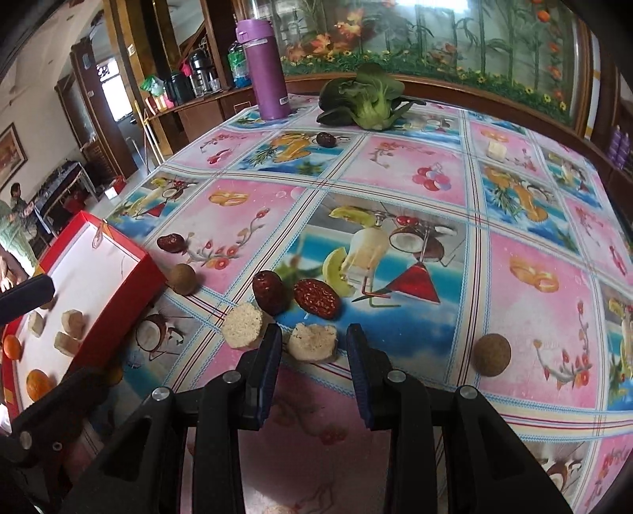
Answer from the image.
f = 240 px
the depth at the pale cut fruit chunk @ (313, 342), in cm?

11.5 cm

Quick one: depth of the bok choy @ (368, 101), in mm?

265 mm

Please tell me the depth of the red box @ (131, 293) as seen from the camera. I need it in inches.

5.3 in

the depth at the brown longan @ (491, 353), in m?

0.093 m

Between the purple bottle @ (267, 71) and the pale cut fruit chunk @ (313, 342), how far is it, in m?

0.454 m

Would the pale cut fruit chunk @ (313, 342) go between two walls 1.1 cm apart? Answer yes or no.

no

